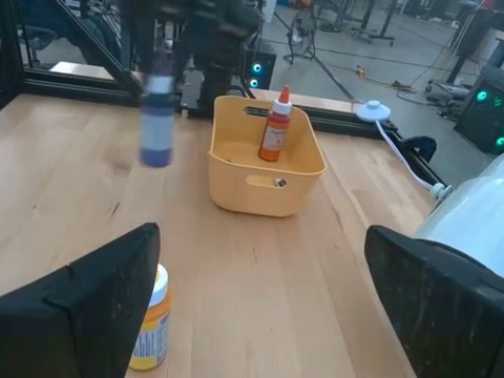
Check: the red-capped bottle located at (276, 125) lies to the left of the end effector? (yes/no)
no
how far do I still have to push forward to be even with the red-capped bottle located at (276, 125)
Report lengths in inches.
about 15.7 in
